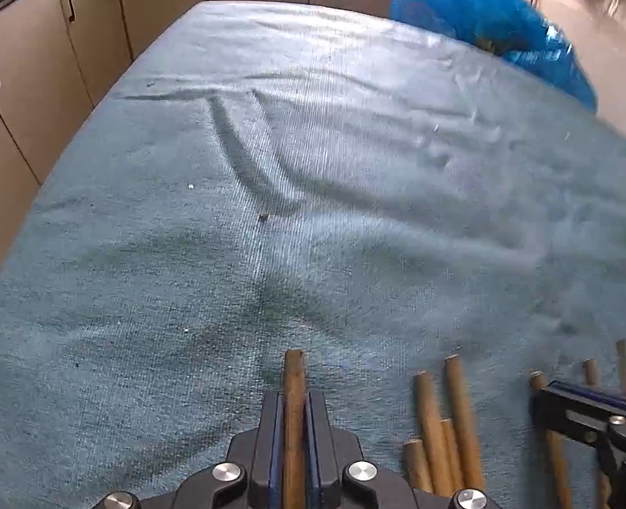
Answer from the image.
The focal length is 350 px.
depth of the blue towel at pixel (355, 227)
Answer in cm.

17.1

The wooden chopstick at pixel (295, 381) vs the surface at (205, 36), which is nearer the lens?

wooden chopstick at pixel (295, 381)

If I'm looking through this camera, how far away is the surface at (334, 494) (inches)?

2.6

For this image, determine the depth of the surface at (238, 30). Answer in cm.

28.4

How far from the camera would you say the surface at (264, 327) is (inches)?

5.4

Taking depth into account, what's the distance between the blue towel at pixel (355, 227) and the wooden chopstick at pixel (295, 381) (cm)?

8.1

